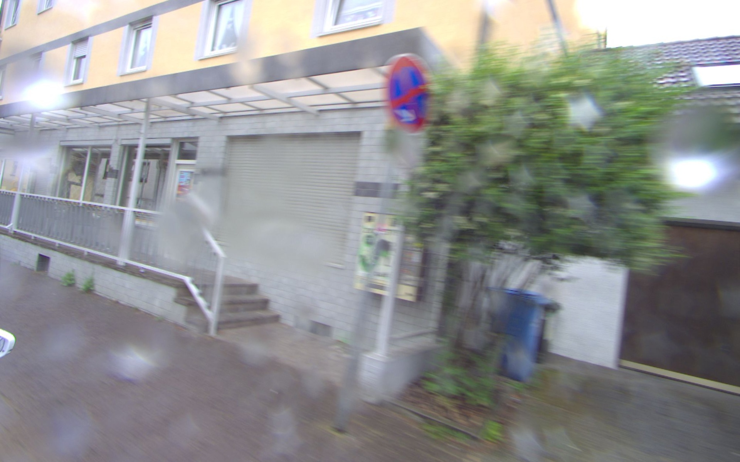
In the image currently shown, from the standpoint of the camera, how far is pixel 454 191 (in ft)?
9.86

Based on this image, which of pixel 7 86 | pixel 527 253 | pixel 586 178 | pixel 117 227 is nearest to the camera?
pixel 586 178

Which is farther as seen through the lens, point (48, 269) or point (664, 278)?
point (48, 269)

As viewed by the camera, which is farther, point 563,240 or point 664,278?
point 664,278

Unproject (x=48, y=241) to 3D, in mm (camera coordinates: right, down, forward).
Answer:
(-6427, -6, 7558)

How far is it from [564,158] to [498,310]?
179cm

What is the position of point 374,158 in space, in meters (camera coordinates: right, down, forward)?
(0.04, -1.16, 5.53)

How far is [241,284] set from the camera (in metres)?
6.35

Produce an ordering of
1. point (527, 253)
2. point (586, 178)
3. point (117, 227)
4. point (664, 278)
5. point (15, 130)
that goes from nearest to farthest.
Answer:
point (586, 178)
point (527, 253)
point (664, 278)
point (117, 227)
point (15, 130)

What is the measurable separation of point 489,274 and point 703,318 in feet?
15.0

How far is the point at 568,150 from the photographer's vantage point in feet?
8.72

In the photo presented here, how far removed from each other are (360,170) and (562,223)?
3442 mm

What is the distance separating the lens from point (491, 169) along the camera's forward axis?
281 cm

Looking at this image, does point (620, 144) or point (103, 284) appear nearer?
point (620, 144)

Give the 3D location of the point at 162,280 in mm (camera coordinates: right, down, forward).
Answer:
(-2964, 538, 5384)

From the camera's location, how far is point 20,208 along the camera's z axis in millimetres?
8623

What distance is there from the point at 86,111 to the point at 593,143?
8.95 m

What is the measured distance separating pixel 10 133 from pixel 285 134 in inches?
498

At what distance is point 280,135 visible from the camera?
6.60 metres

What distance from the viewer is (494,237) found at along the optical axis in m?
2.94

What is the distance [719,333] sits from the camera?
18.0 feet

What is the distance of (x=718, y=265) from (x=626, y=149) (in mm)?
4479

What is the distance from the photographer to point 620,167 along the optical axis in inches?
105
